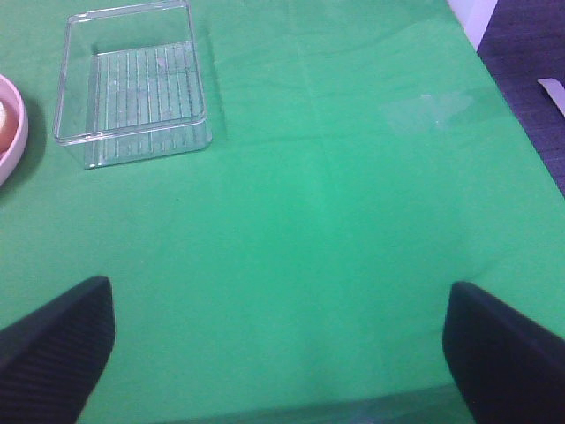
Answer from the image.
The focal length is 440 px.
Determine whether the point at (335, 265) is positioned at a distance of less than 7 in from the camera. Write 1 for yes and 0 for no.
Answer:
0
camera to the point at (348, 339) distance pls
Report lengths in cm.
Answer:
It's 32.3 cm away.
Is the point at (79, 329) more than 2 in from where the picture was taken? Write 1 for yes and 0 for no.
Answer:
1
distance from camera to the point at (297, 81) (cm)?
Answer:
It's 48.2 cm away.
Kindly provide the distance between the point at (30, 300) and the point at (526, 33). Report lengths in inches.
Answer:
That's roughly 65.1 in.
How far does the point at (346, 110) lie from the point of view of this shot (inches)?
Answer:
I'd estimate 17.9 in.
